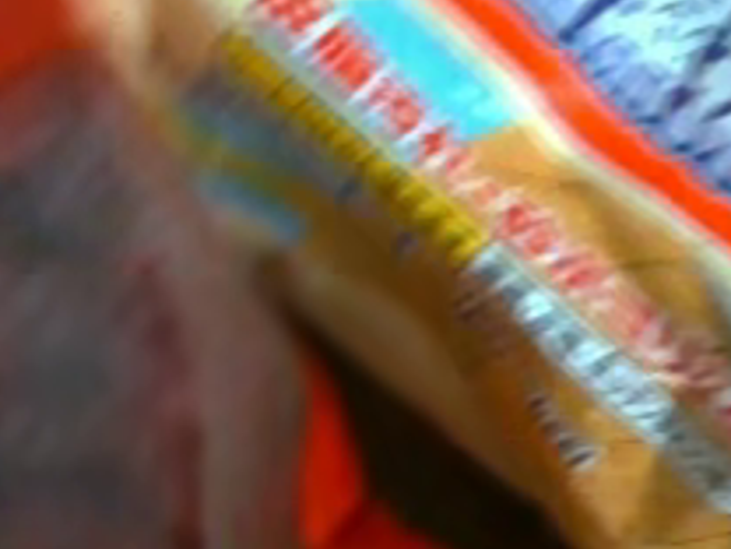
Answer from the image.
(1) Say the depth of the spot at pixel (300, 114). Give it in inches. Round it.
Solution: ~5 inches.
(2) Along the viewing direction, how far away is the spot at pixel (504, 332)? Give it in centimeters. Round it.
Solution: ~13 centimeters.
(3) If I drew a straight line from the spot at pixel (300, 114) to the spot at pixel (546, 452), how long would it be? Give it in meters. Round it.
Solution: ~0.05 meters.
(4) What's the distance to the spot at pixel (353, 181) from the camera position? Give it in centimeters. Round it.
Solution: ~13 centimeters.
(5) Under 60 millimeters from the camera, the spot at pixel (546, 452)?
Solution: Nope.
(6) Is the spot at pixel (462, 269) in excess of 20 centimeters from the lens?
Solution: Nope.
